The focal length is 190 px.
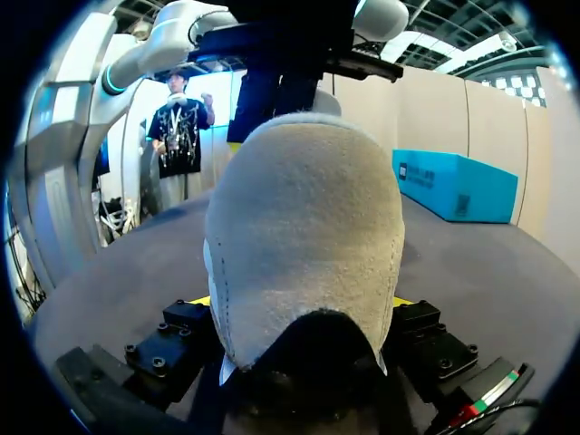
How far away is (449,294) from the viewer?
0.135m

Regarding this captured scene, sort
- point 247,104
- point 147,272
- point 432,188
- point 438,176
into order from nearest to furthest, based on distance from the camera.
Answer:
point 247,104 → point 147,272 → point 438,176 → point 432,188

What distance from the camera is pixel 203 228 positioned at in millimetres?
285

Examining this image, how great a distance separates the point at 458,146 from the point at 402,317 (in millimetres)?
2091

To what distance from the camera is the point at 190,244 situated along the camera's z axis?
23.4 cm

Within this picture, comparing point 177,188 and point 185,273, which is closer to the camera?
point 185,273

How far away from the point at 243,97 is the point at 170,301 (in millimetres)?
170

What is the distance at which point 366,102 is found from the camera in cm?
138.0

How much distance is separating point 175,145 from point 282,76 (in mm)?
1478

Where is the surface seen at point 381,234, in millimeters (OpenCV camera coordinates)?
(25, 4, 58)

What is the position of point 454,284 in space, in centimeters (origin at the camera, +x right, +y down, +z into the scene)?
(16.1, 6.5, 14.7)

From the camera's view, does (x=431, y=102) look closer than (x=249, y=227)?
No

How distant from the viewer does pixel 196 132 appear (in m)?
1.202

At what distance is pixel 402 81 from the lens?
4.190ft

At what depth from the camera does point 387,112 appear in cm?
143.4

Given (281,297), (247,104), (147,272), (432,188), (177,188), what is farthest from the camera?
(177,188)

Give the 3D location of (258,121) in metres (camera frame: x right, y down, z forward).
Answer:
(-0.023, -0.053, 0.089)

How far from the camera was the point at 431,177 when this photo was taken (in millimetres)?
366

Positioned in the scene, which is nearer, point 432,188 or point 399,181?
point 432,188

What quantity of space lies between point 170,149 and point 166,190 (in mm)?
314

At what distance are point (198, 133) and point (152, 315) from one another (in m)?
1.526

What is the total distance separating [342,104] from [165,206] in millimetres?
1683

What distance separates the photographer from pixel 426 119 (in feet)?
4.401
